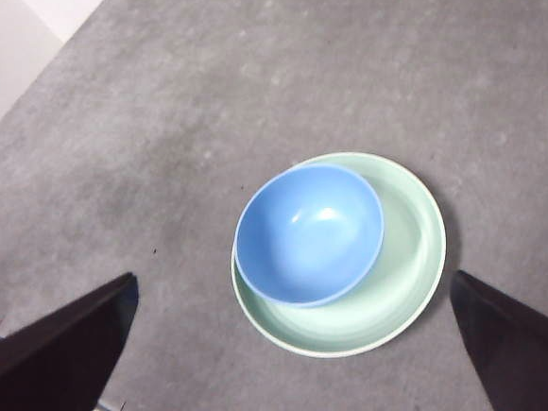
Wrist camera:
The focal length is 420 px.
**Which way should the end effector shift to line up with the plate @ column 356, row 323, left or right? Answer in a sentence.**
From the hand's current position, the plate @ column 356, row 323 is to the right.

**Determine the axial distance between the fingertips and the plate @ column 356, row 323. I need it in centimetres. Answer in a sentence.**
The approach-axis offset between the TCP and the plate @ column 356, row 323 is 19.3cm.

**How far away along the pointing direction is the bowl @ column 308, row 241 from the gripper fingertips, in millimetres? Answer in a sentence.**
Depth-wise, along the approach, the bowl @ column 308, row 241 lies in front of the fingers by 266mm.

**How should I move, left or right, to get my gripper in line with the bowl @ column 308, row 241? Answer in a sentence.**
Measured against the claw, the bowl @ column 308, row 241 lies right.

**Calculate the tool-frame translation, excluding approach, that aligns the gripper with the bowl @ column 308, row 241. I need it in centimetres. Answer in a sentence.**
In the tool frame, pointing the fingers straight at the bowl @ column 308, row 241 calls for a shift of 1.4cm right and 13.3cm down.

